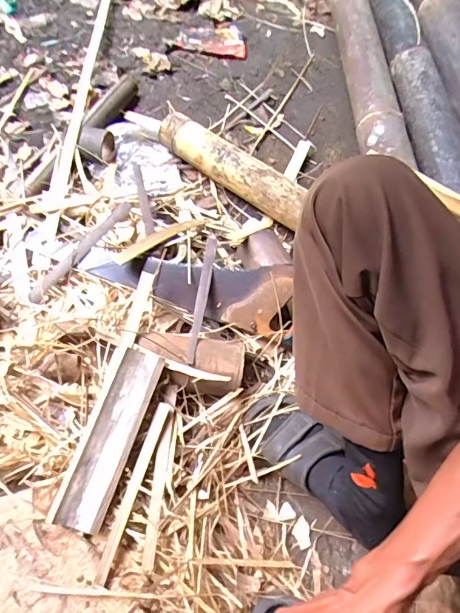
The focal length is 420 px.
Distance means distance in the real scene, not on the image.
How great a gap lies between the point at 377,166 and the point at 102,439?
1.490ft

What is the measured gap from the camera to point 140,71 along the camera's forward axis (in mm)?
1031

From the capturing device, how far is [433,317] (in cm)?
35.9

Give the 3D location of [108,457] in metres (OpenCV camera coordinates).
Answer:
(-0.154, 0.192, 0.537)

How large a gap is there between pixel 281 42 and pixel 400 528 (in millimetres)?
1165

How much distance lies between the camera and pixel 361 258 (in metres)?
0.37

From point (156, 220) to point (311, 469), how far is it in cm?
50.6

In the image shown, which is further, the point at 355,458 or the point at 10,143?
the point at 10,143

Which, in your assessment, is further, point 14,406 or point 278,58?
point 278,58

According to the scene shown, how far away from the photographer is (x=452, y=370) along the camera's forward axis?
36.3cm

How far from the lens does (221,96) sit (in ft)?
3.27

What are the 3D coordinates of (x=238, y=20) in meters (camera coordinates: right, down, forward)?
(0.023, -0.792, 1.169)

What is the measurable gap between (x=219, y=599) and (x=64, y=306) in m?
0.48

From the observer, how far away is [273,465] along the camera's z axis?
585 millimetres

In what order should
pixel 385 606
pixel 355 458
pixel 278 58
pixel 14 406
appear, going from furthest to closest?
pixel 278 58
pixel 14 406
pixel 355 458
pixel 385 606

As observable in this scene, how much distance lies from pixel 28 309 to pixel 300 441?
1.559 feet

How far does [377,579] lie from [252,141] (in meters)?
0.84

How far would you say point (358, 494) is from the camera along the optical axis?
0.50m

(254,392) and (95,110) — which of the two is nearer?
(254,392)

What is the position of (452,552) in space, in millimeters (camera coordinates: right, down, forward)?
(178, 197, 338)

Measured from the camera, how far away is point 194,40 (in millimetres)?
1087

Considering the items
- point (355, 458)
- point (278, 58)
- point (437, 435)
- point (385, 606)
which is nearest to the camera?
point (385, 606)

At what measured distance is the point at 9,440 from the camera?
1.846 ft
